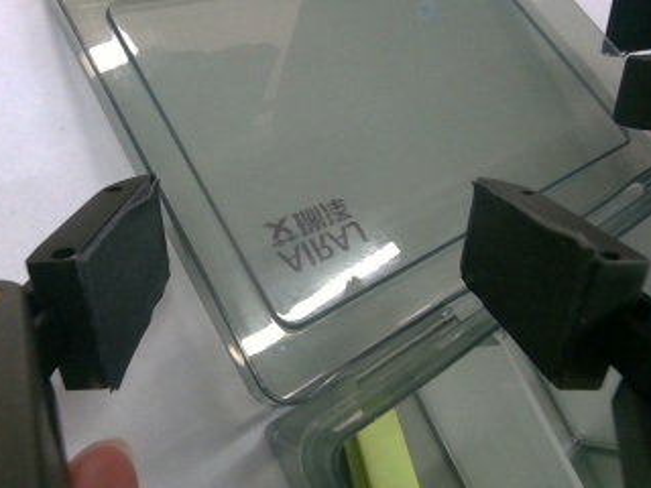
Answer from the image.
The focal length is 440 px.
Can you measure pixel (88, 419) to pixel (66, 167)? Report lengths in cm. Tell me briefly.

Estimated: 6.3 centimetres.

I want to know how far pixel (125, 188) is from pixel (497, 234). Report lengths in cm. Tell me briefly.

Straight line: 7.5 centimetres.

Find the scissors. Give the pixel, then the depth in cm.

I can't see the scissors here.

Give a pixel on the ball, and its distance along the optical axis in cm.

No ball in view, so I can't say.

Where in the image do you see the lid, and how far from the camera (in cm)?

(365, 131), 15.3 centimetres

